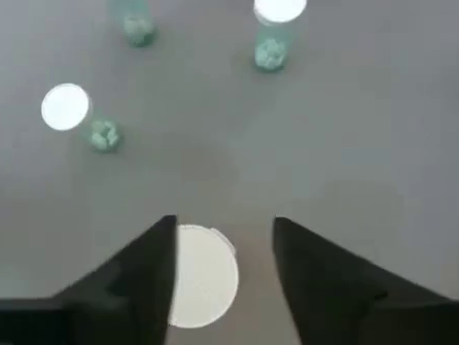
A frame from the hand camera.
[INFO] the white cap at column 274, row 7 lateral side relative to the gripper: right
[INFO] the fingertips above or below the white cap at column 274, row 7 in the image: below
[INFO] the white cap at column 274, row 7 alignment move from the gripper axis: right 0.029 meters and up 0.076 meters
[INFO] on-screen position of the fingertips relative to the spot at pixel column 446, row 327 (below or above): above
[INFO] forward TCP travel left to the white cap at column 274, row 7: 0.090 meters
